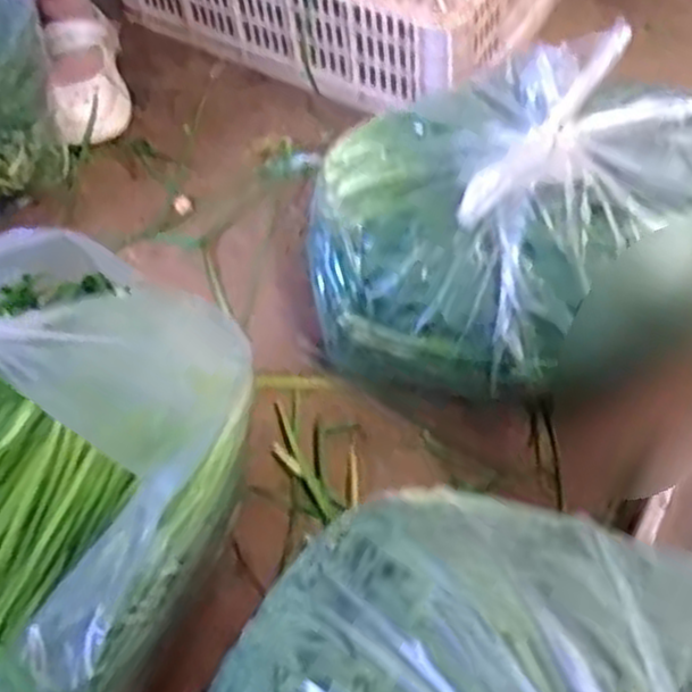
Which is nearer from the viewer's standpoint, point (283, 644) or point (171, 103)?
point (283, 644)

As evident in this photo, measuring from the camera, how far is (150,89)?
121.9 cm

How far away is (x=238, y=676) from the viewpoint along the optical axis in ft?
1.659

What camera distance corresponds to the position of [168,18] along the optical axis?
1.220m

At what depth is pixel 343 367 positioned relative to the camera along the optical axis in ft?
3.069

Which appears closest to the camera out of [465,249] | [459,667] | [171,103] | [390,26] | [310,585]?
[459,667]

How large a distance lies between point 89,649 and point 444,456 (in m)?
0.453

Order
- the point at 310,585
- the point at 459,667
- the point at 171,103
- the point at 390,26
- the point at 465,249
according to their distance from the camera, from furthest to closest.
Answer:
1. the point at 171,103
2. the point at 390,26
3. the point at 465,249
4. the point at 310,585
5. the point at 459,667

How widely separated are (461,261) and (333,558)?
0.392 meters

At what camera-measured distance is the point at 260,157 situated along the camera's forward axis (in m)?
1.128

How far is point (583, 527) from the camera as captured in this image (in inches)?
20.23

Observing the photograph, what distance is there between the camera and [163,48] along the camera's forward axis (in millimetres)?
1230

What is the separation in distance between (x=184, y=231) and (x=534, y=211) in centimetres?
44.3

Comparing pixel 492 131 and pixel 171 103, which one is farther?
pixel 171 103

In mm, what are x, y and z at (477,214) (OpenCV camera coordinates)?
(119, -121, 796)

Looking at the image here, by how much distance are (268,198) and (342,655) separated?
2.322ft

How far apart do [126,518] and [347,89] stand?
2.349 feet

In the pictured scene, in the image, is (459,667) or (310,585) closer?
(459,667)

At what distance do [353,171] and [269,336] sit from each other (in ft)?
0.704

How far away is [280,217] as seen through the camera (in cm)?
107.8

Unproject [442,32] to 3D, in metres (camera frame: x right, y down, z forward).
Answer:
(0.113, -0.369, 1.007)

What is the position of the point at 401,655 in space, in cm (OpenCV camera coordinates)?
(2.8, 14.5, 46.2)

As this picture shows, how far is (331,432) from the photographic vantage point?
3.024 feet
